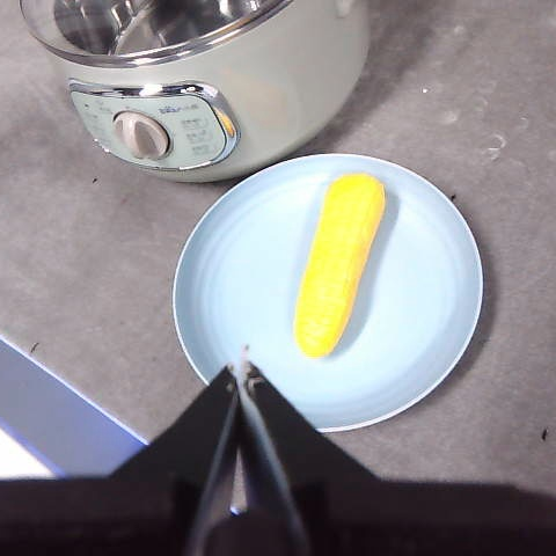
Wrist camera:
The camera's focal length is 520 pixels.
Find the sage-green steamer. Give the pixel, then the depth in cm.
(290, 87), 34.9 cm
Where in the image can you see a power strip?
not in the image
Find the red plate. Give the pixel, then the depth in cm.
no red plate in this image
